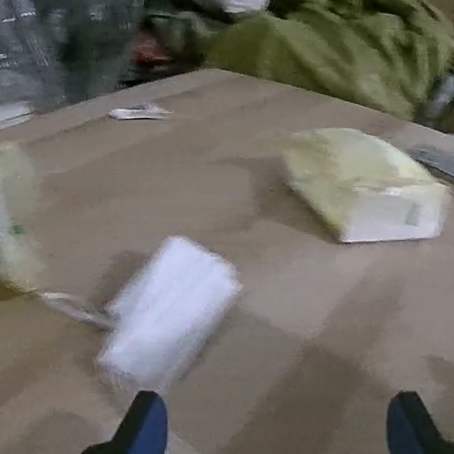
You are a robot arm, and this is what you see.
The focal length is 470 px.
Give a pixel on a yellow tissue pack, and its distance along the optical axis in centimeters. (365, 183), 34 centimetres
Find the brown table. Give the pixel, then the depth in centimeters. (319, 371), 24 centimetres
